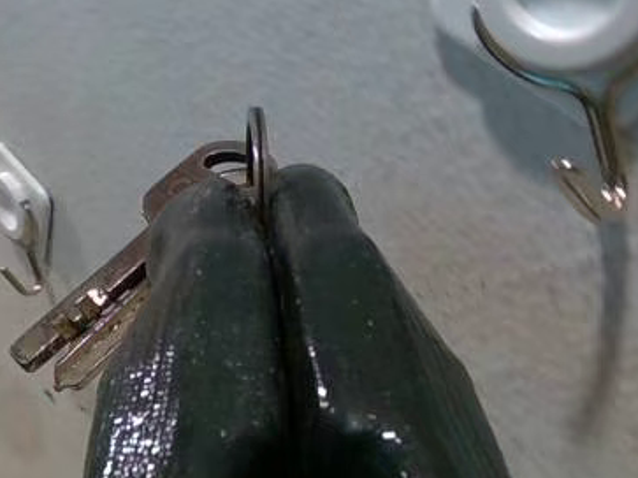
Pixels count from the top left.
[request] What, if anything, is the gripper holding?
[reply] Keys on a metal ring.
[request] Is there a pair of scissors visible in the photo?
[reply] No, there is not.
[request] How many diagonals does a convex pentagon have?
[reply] A convex pentagon has five diagonals.
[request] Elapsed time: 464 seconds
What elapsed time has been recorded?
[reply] 464 seconds.
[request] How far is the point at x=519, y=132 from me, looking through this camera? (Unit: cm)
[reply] 13.7 centimetres
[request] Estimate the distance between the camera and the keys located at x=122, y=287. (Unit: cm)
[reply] 10.4 centimetres
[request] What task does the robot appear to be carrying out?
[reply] Hanging keys on, or removing them from, a hook.
